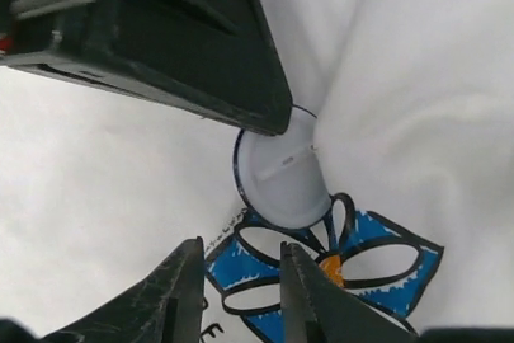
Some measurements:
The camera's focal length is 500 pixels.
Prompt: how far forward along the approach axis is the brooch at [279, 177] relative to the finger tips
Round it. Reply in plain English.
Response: To be level with the brooch at [279, 177], the gripper must still advance 3 cm.

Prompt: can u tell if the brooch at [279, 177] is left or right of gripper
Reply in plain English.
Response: To center on the brooch at [279, 177], the arm must translate right.

